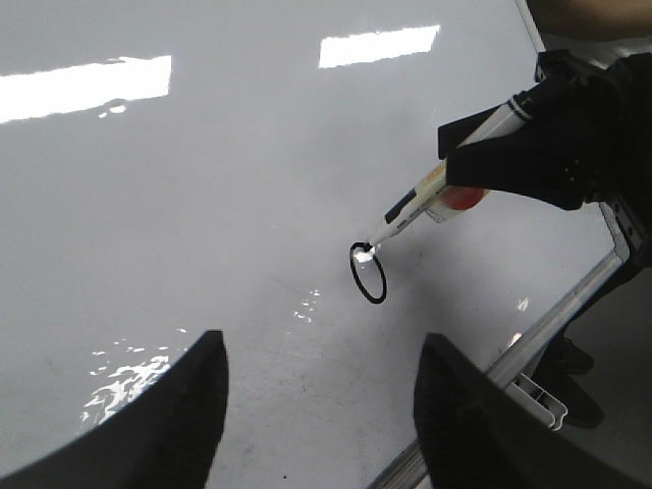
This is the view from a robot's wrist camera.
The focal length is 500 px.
TCP approach distance the marker at (x=428, y=200): 186 millimetres
the marker at (x=428, y=200) side relative to gripper (left/right): right
